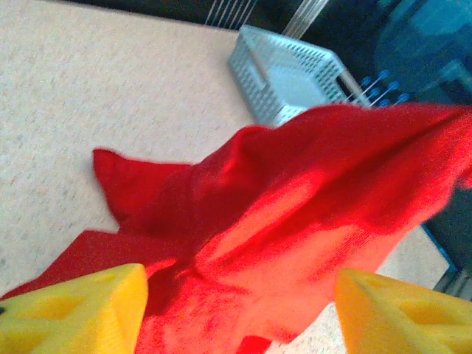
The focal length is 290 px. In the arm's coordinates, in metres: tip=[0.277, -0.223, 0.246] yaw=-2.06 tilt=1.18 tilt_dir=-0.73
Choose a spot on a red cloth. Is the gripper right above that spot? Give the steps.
Red cloth: at (300, 189)
Spot straight below the gripper: (112, 351)
Gap right in the picture ≈ 0.020 m
Gap up in the picture ≈ 0.035 m
Picture right, in the arm's axes = (cos(yaw), sin(yaw)) = (cos(-2.06), sin(-2.06)) = (-0.470, -0.883)
Picture up, in the arm's axes = (-sin(yaw), cos(yaw)) = (0.883, -0.470)
Move = gap right × picture right + gap up × picture up = 0.020 × (-0.470, -0.883) + 0.035 × (0.883, -0.470) = (0.022, -0.034) m
Target = tip + move = (0.277, -0.223) + (0.022, -0.034) = (0.299, -0.257) m
Distance to move = √(0.022² + (-0.034)²) = 0.040 m
Lined up (within 0.02 m)? 0.040 ≥ 0.02, so no
